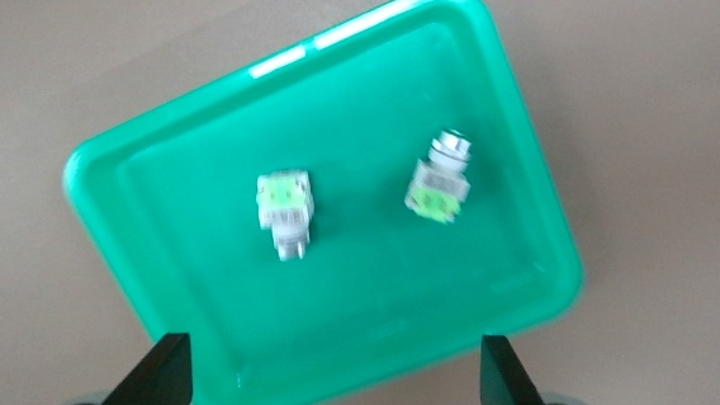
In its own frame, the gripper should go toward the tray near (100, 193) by 7.5 inches to the left and 0.8 inches up.
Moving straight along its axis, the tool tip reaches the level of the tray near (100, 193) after 8.0 inches.
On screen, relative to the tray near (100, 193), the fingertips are lower.
